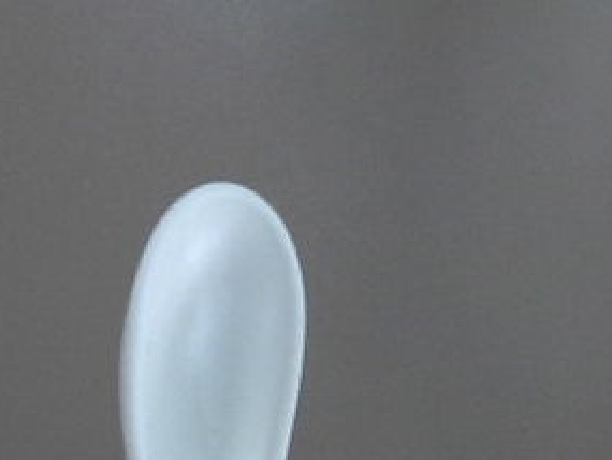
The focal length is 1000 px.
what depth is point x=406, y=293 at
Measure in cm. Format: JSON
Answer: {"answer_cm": 35.7}
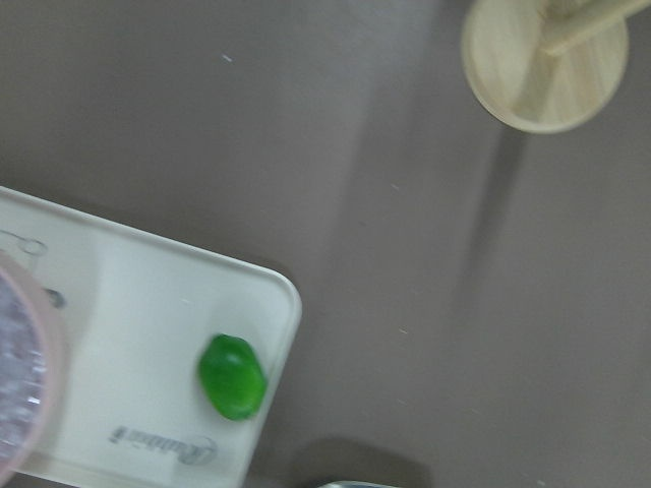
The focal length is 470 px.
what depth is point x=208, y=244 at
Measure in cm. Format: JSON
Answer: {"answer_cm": 39.6}
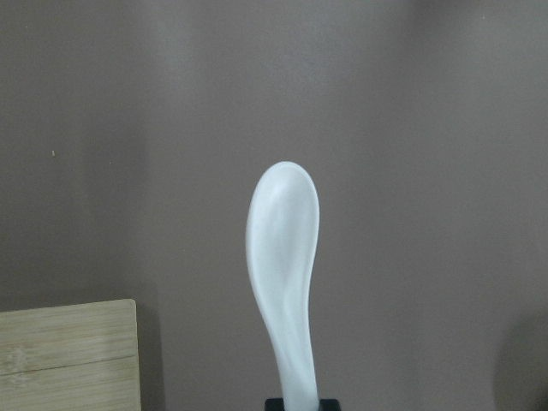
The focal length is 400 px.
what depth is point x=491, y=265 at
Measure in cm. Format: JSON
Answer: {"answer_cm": 33.4}
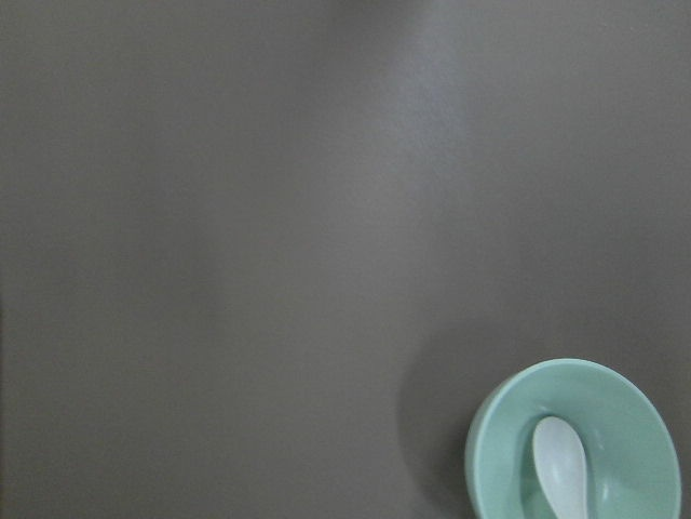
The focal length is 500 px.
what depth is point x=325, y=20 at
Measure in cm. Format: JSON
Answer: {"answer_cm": 39.3}
